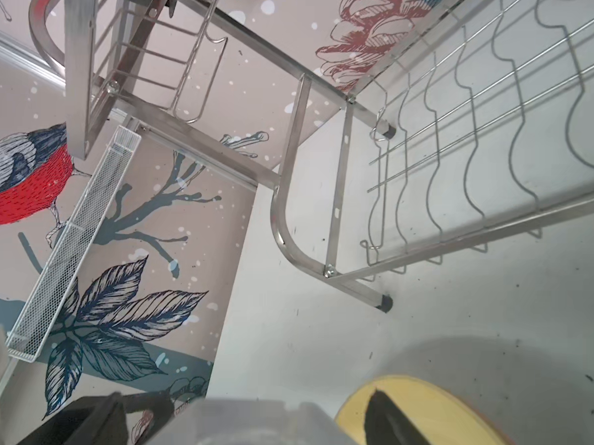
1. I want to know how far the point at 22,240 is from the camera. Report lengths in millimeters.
594 mm
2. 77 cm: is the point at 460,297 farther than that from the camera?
no
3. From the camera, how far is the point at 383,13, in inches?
21.1 in
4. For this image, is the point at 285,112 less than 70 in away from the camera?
yes
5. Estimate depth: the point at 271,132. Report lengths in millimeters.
791 mm
